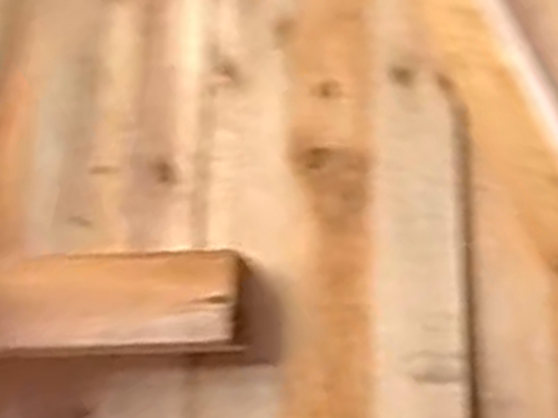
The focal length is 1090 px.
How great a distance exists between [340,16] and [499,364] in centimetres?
19.4

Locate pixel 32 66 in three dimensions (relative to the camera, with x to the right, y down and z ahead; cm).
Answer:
(-12.5, -7.3, 56.4)

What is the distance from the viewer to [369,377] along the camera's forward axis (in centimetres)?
49.9

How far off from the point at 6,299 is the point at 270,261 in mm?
120

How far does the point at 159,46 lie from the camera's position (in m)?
0.56

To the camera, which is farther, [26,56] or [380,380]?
[26,56]

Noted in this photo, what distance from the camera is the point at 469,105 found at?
1.727ft

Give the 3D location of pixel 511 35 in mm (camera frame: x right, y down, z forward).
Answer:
(109, -82, 503)

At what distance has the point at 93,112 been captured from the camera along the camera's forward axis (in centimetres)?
55.5

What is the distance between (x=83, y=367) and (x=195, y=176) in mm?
104

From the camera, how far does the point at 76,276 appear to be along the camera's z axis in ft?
1.65

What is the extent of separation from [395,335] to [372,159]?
90 millimetres

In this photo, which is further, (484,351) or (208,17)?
(208,17)

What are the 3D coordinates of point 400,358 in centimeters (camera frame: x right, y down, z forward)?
(5.5, 6.8, 49.3)

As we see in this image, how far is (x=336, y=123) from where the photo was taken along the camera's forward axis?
542 mm

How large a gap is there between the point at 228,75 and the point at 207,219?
77mm

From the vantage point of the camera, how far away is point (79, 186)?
54.1cm

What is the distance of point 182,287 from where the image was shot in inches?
19.47

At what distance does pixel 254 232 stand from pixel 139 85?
0.10 m

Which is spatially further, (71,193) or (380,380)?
(71,193)

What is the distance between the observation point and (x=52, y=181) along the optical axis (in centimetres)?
54.2
